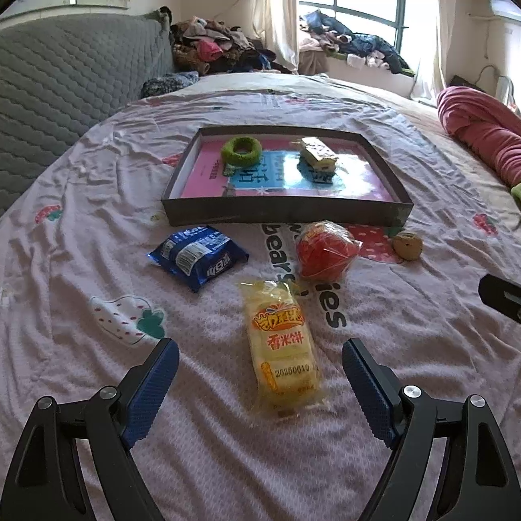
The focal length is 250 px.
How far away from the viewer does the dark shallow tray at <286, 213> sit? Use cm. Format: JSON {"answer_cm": 27.1}
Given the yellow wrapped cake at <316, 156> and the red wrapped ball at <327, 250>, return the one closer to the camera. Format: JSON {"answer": "red wrapped ball"}
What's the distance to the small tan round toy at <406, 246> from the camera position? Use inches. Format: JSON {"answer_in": 9.2}
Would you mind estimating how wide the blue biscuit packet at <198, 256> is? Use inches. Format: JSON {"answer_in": 2.6}
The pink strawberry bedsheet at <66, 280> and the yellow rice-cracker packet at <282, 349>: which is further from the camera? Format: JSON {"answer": "pink strawberry bedsheet"}
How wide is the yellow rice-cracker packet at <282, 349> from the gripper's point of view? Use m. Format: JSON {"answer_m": 0.041}
